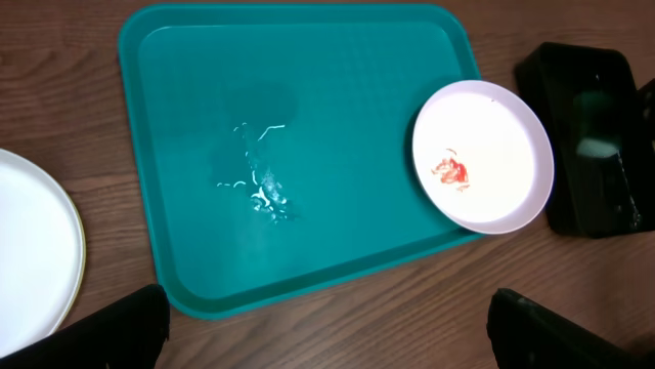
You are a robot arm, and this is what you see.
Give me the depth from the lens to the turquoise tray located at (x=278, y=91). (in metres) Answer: approximately 0.357 m
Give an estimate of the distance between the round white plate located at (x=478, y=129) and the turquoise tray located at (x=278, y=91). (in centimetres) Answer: approximately 25.3 cm
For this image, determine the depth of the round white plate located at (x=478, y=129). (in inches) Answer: approximately 16.5 in
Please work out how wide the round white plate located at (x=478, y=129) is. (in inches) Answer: approximately 7.3 in
